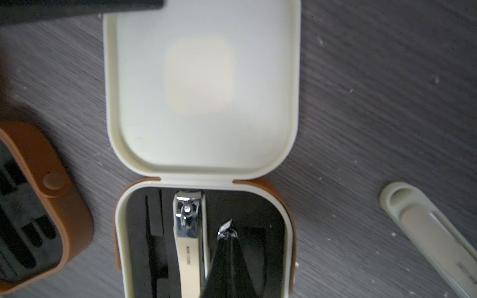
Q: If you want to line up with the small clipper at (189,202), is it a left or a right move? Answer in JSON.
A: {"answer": "left"}
